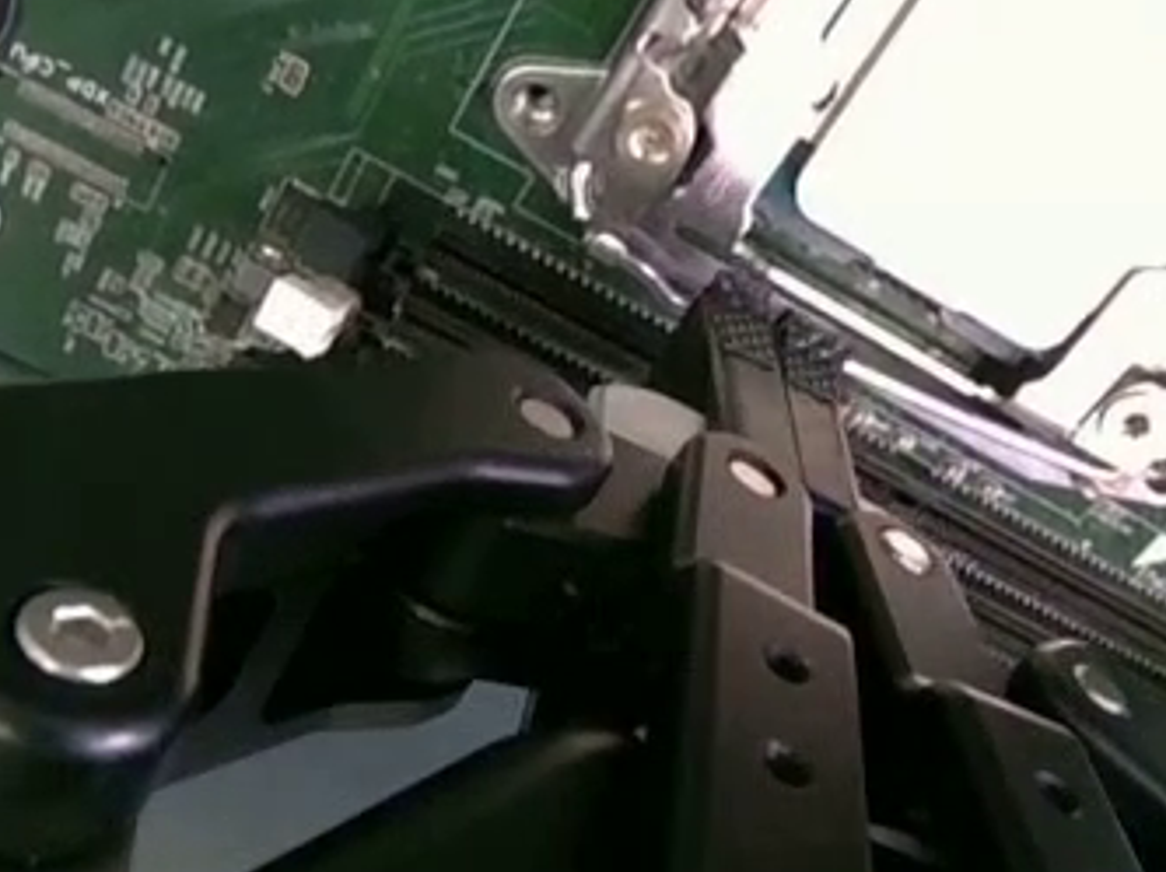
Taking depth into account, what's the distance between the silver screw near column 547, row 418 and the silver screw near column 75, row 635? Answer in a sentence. Between the silver screw near column 547, row 418 and the silver screw near column 75, row 635, the distance is 4.9 cm.
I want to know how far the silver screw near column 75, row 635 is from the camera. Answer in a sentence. The silver screw near column 75, row 635 sits 7.1 cm from the camera.
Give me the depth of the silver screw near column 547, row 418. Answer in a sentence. Relative to the camera, the silver screw near column 547, row 418 sits at a depth of 11.4 cm.
